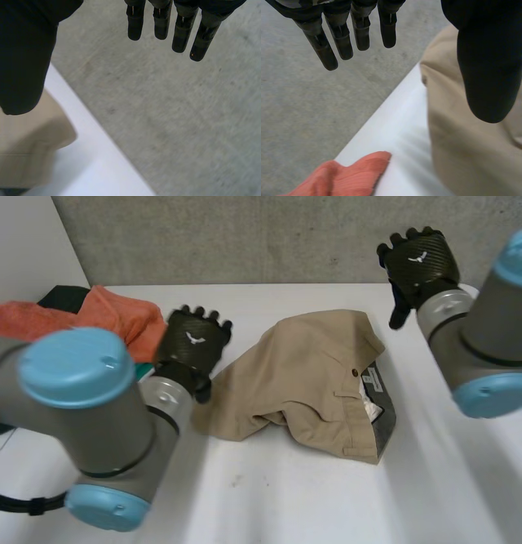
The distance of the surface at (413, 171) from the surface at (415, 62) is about 568 millimeters.
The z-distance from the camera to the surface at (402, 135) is 395 millimeters.
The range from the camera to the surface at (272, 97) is 555 millimeters.
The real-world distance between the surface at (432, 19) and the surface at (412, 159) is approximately 713 millimeters.
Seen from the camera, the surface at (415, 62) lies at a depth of 760 millimeters.
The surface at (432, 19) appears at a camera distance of 782 millimeters.
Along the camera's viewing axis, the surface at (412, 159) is 309 millimeters out.
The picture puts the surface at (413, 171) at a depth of 285 millimeters.
